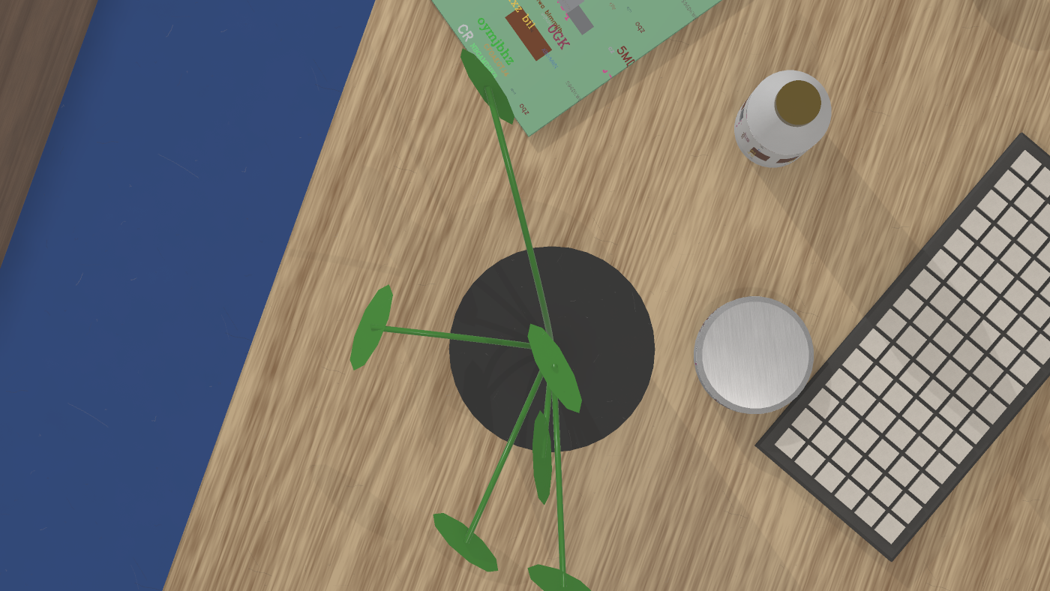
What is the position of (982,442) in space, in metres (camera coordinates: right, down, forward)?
(0.333, 0.107, 1.905)

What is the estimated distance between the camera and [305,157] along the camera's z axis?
8.587 ft

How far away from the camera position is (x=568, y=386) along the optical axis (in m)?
1.571

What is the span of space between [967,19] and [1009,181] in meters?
0.125

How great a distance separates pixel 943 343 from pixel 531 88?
0.353 metres

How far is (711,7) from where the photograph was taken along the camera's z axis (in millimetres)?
1929

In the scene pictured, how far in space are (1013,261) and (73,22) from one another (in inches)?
41.32

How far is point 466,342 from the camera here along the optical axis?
179.4cm

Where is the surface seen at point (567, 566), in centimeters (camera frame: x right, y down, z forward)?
(3.1, 19.8, 191.6)

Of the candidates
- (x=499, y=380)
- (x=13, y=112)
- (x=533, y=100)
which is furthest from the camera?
(x=13, y=112)

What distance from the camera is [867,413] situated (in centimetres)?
190.6

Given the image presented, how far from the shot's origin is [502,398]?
1793 millimetres

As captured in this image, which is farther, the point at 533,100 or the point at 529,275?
the point at 533,100

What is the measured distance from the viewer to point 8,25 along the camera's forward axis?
2295 mm

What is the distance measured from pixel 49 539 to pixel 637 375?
0.998m

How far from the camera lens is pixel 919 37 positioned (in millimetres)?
1929

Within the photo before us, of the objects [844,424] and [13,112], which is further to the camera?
[13,112]
